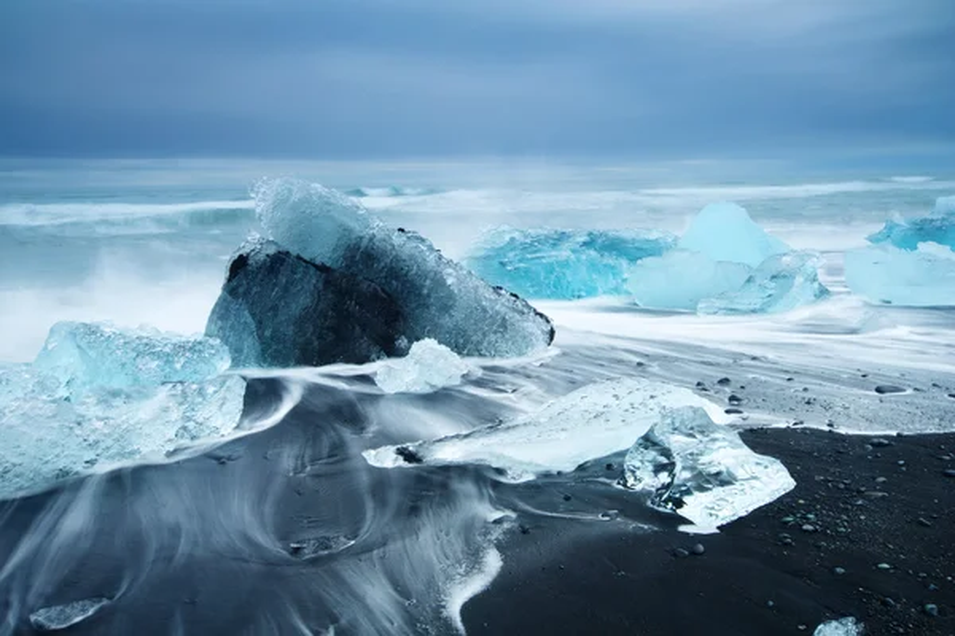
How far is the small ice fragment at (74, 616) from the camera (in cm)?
184.7
